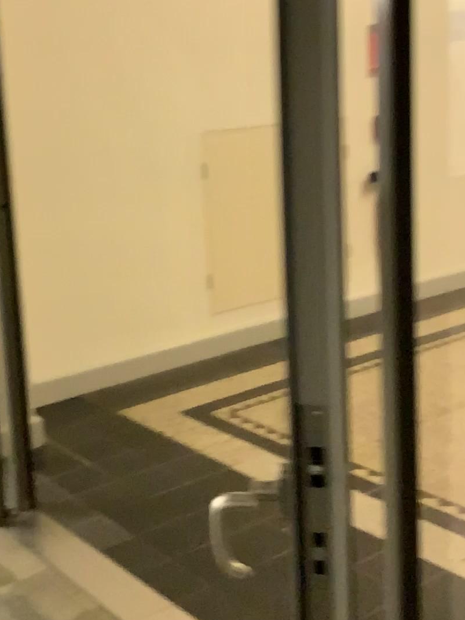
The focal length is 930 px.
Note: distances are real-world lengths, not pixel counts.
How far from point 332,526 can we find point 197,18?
157 inches

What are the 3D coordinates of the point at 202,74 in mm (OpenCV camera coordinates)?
(-157, -1236, 4834)

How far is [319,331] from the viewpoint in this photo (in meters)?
1.01

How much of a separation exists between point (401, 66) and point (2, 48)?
3.43 m

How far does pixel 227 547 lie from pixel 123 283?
1958 millimetres

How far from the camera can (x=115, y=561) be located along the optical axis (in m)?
3.02

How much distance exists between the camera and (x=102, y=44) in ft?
14.4

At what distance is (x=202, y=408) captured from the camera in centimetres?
428

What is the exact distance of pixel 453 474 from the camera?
1856mm

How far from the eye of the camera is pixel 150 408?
14.1 feet

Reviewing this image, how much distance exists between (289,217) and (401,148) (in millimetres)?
137

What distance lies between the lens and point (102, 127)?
4.47 metres

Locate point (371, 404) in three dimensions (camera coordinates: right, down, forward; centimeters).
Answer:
(32, 22, 225)

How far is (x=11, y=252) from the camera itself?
3290mm

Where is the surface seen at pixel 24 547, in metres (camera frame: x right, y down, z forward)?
(-0.69, 0.78, 3.12)

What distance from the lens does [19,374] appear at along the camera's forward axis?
3323mm
